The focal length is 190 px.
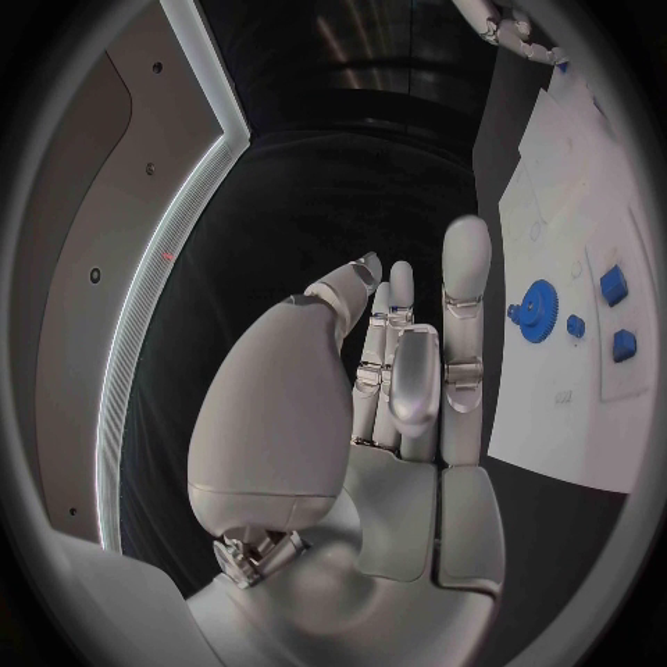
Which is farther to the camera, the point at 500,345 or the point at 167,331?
the point at 167,331

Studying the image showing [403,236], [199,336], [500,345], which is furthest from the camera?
[199,336]

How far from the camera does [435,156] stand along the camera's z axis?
675 mm

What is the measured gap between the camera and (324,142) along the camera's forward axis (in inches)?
34.09

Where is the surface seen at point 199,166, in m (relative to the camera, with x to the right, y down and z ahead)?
(-1.004, -0.988, 0.950)

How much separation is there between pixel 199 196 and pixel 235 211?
499mm

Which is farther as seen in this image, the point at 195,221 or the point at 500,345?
the point at 195,221

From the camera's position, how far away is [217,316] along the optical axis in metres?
0.798

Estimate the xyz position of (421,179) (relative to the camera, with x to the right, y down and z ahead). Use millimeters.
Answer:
(365, -531, 659)

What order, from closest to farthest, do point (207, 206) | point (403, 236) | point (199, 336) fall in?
point (403, 236) → point (199, 336) → point (207, 206)

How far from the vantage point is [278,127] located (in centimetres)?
103.2

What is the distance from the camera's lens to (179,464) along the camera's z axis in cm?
70.9

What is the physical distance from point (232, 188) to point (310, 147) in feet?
1.893

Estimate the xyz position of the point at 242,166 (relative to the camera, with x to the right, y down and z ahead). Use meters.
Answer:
(-0.685, -0.982, 1.065)

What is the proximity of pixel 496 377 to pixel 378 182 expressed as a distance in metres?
0.753

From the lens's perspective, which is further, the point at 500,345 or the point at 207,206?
the point at 207,206

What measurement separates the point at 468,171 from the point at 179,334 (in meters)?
1.653

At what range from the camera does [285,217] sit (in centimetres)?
79.9

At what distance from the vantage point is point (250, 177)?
98.5 centimetres

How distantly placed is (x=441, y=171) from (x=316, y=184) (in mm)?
585

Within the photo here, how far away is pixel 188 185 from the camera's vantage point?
0.950m

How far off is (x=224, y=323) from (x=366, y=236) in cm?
68.0

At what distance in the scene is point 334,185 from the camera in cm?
76.4
